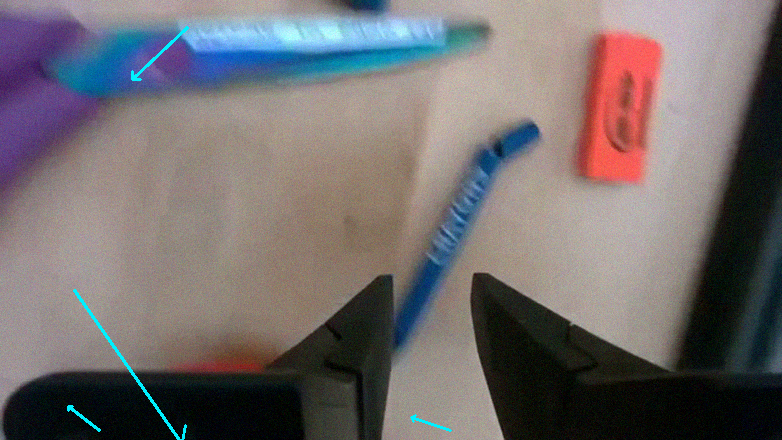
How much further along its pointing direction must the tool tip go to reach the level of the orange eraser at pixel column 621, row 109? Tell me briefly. About 0.035 m, forward only.
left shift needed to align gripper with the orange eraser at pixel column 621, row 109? No.
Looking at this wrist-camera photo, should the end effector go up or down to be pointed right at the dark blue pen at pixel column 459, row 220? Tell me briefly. Looks like up.
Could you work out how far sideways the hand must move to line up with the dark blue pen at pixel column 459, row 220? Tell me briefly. 0.010 m to the right, more or less.
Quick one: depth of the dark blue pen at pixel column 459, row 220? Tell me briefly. Around 0.125 m.
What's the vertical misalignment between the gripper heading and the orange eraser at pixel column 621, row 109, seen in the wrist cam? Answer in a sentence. Nudge it 0.045 m up.
